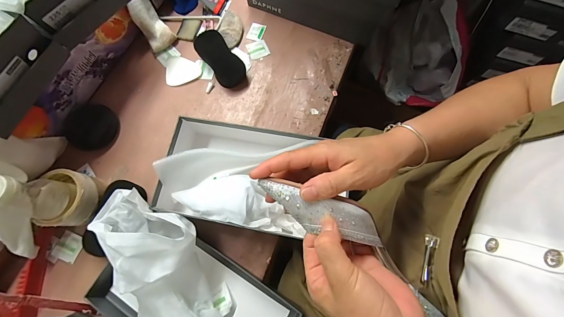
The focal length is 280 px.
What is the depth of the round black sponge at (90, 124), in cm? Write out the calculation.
Endpoints: (61, 129), (120, 128)
True size ≈ 11.9 cm
Size in the image = √((120 - 61)² + (129 - 128)²) = 59 px
Distance = focal length × true size / size in the image = 280 × 11.9 / 59 = 56.5 cm
